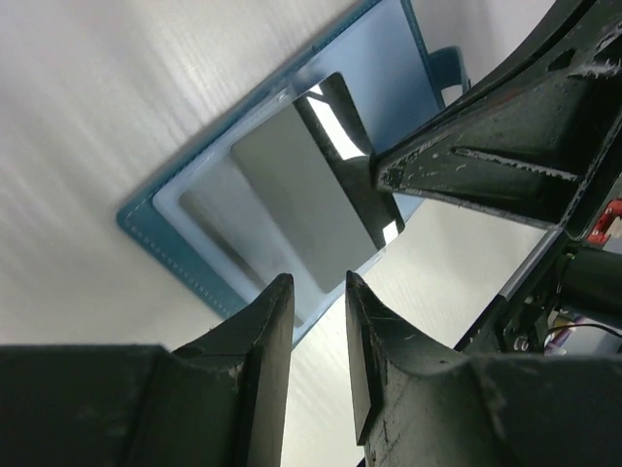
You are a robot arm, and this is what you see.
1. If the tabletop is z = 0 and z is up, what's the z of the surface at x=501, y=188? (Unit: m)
Its height is 0.05 meters.
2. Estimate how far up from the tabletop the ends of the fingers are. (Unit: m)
The drop is 0.03 meters.
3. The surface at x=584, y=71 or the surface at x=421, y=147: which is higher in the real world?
It's the surface at x=584, y=71.
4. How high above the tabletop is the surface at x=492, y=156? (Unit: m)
It's 0.05 meters up.
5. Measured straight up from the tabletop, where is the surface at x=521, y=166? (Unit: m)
Its height is 0.06 meters.
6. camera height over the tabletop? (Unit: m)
The camera is at 0.14 meters.
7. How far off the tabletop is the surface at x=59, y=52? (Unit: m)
It's 0.00 meters up.
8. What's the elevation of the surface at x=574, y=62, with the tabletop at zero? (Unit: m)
Its height is 0.08 meters.
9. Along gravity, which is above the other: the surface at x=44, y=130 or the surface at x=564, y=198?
The surface at x=564, y=198 is higher.
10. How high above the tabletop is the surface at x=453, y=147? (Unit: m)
It's 0.04 meters up.
